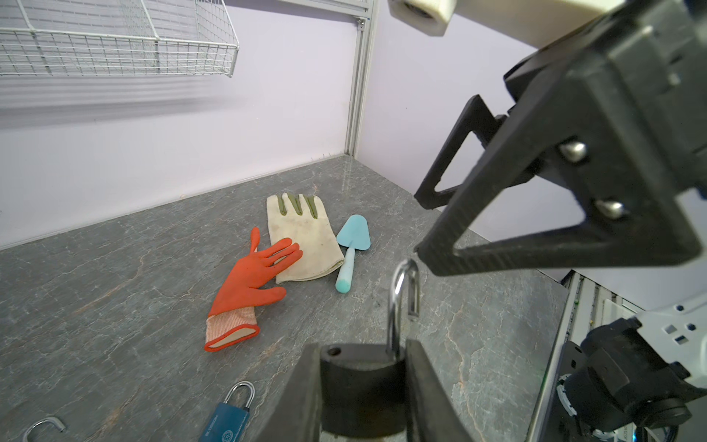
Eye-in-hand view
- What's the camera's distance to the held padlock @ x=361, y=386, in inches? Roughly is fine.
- 3 inches
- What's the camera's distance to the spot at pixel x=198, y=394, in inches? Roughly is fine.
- 12 inches
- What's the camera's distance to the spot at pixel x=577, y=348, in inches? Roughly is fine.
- 16 inches
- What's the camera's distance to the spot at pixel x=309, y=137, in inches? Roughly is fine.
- 31 inches
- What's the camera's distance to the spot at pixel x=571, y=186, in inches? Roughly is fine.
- 3 inches
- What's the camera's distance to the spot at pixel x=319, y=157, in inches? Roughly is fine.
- 33 inches
